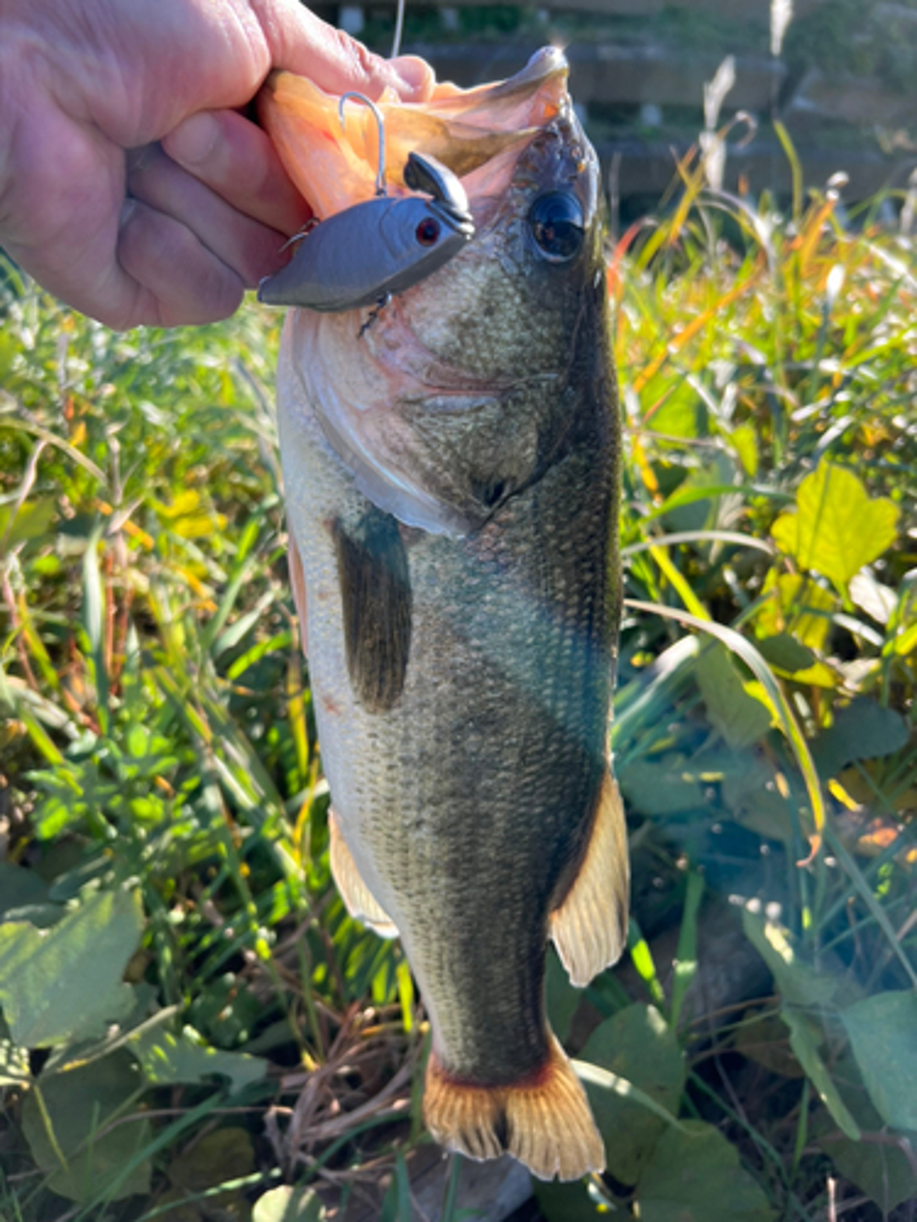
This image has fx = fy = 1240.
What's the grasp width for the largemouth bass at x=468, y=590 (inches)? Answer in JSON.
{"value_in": 3.8}
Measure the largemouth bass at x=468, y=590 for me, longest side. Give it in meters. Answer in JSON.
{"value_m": 0.328}
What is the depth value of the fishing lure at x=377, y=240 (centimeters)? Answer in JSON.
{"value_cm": 32.9}
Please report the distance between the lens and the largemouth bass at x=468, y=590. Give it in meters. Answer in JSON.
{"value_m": 0.381}
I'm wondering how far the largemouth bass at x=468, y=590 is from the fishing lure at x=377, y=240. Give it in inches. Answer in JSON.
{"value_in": 4.3}
